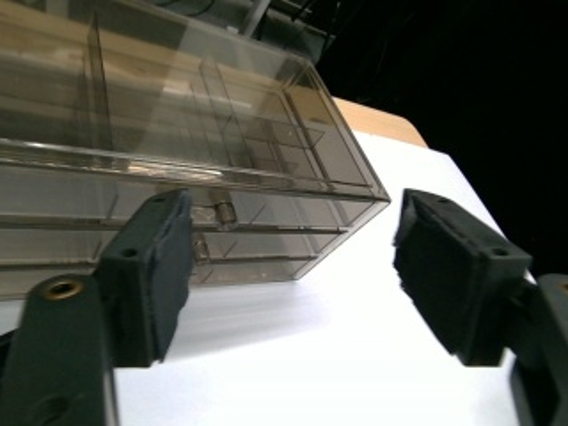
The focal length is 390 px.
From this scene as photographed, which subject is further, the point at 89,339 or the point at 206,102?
the point at 206,102

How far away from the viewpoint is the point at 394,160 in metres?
0.503

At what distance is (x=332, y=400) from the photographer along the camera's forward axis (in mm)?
248

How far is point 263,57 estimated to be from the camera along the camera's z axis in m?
0.268

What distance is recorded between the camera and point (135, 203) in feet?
0.512

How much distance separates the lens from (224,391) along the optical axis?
212 millimetres

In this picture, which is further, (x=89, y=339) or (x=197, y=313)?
(x=197, y=313)

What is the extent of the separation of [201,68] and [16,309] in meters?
0.180

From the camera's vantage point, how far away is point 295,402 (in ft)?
0.763

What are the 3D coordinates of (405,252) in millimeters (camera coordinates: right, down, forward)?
(32, 10, 102)

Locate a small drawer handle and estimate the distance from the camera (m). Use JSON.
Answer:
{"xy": [222, 212], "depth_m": 0.179}

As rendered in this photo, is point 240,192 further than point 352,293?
No

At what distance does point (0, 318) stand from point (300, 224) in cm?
15.7

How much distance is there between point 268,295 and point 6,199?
0.570 ft

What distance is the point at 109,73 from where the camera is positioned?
23.9cm

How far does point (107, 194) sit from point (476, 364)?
0.433ft

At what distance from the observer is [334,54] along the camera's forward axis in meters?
1.440

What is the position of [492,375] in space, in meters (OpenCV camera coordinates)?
(0.192, 0.150, 0.361)

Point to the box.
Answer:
[116, 134]
